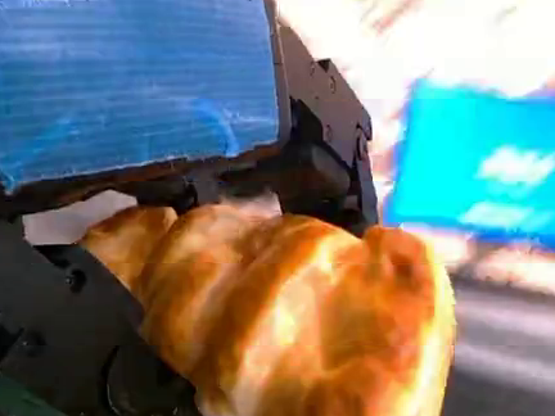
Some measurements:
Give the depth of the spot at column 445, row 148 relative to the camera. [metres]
1.153 metres
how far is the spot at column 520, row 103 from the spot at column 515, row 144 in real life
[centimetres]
9.5 centimetres
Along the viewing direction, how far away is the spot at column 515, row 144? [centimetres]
116.6 centimetres
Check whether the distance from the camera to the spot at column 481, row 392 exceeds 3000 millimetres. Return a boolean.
False
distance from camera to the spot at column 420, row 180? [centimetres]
115.6 centimetres
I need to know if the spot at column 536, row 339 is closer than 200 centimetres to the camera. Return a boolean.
True
